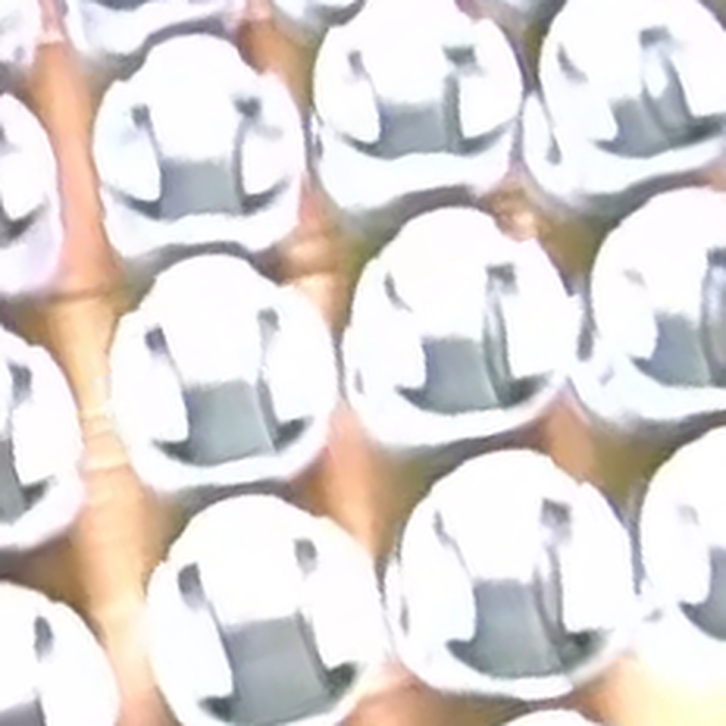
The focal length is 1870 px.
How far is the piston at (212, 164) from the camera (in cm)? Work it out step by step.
Endpoints: (192, 32), (192, 251)
Actual span ≈ 10.0 cm
Apparent span = 251 − 32 = 219 px
Depth = focal length × actual span ÷ apparent span = 1870 × 10.0 ÷ 219 = 85.4 cm
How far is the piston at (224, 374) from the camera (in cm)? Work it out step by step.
Endpoints: (220, 253), (220, 490)
Actual span ≈ 10.4 cm
Apparent span = 490 − 253 = 237 px
Depth = focal length × actual span ÷ apparent span = 1870 × 10.4 ÷ 237 = 82.1 cm
